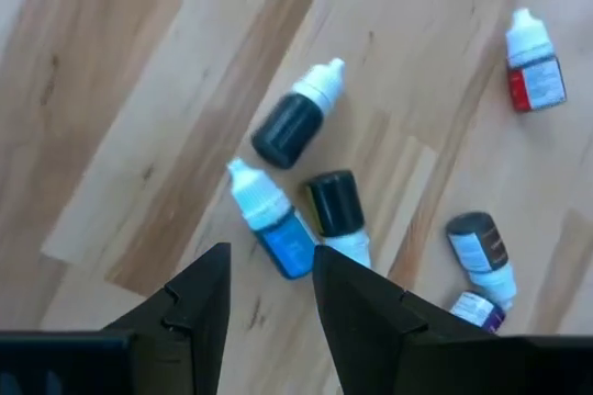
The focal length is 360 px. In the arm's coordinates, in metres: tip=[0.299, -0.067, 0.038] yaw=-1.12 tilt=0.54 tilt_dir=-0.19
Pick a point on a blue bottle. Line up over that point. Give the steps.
Blue bottle: pixel (271, 221)
Where the gripper would land: (243, 255)
Error right in the picture: about 0.005 m
Error up in the picture: about 0.013 m
Picture right, in the arm's axes = (cos(yaw), sin(yaw)) = (cos(-1.12), sin(-1.12)) = (0.436, -0.900)
Picture up, in the arm's axes = (-sin(yaw), cos(yaw)) = (0.900, 0.436)
Move = error right * picture right + error up * picture up = 0.005 * (0.436, -0.900) + 0.013 * (0.900, 0.436) = (0.014, 0.001) m
Target = tip + move = (0.299, -0.067) + (0.014, 0.001) = (0.313, -0.066) m
Length of the move = sqrt(0.014^2 + 0.001^2) = 0.014 m
Lined up to begin with (within 0.02 m)? 0.014 < 0.02, so yes
